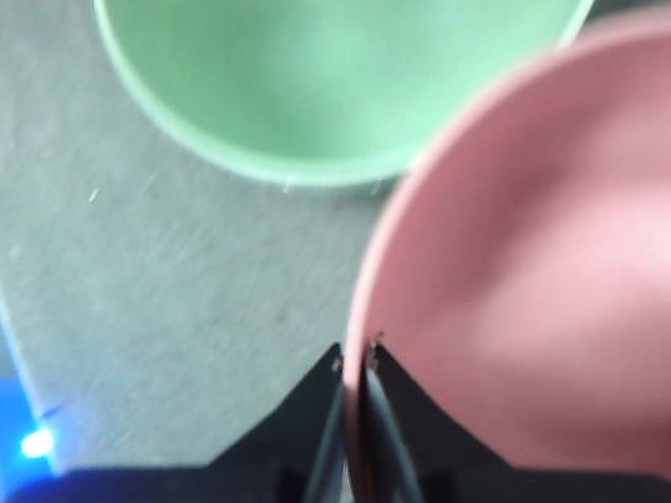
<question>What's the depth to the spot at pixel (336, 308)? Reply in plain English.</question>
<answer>In this image, the depth of the spot at pixel (336, 308) is roughly 21 centimetres.</answer>
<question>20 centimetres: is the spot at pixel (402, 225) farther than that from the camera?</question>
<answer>no</answer>
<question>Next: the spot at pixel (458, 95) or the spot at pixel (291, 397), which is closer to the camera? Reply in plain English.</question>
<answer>In this photo, of the spot at pixel (458, 95) and the spot at pixel (291, 397), the one closer to the camera is the spot at pixel (291, 397).</answer>
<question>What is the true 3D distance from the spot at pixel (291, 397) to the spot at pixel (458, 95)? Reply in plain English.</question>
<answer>The real-world distance between the spot at pixel (291, 397) and the spot at pixel (458, 95) is approximately 13 centimetres.</answer>
